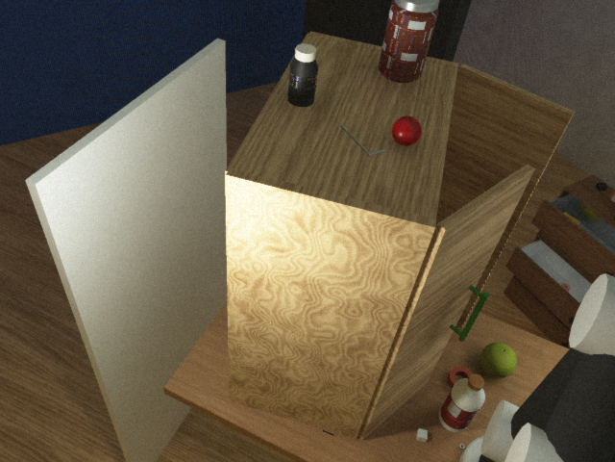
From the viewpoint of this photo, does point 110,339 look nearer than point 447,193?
No

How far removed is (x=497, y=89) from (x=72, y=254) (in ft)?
2.68

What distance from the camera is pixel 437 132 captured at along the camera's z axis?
32.86 inches

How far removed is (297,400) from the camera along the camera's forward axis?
109.0cm

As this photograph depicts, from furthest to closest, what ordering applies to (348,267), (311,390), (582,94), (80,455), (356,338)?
(582,94), (80,455), (311,390), (356,338), (348,267)

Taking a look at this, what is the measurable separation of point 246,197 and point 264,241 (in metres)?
0.08

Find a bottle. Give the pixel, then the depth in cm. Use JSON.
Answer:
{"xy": [462, 403], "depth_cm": 109.1}

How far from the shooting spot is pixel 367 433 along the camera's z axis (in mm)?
1129

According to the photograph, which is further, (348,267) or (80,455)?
(80,455)

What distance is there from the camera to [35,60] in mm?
2670

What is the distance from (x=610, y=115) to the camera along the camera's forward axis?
2.95 m

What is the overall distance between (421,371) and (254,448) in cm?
99.7

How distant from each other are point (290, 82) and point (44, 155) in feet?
7.95

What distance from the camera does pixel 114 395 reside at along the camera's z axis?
1371 mm

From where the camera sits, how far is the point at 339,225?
0.73m

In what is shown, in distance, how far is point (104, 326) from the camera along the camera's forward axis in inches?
47.25

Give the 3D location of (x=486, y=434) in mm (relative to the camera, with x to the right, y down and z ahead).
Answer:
(336, 381, 1029)

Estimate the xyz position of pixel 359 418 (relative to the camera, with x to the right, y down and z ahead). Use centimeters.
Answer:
(10.2, 36.5, 107.2)
